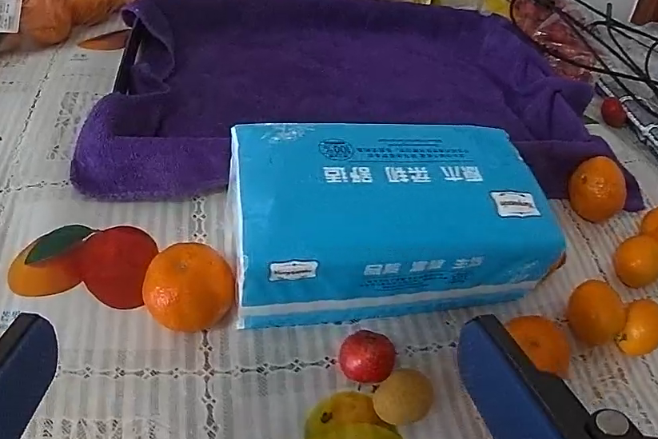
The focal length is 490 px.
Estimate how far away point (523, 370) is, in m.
0.082
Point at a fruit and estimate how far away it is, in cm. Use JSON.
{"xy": [593, 311], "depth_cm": 20.5}
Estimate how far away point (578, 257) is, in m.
0.261
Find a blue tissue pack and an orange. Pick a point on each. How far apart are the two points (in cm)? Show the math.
Blue tissue pack: at (348, 221), depth ≈ 19.7 cm
Orange: at (189, 282), depth ≈ 20.8 cm
Difference in the image plane ≈ 7.2 cm
Depth difference = 20.8 - 19.7 = 1.1 cm
Straight-line distance = √(difference in the image plane² + depth difference²) = √(7.2² + 1.1²) = 7.3 cm
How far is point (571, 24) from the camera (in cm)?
40.4
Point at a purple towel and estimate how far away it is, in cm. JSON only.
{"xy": [216, 62], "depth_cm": 37.9}
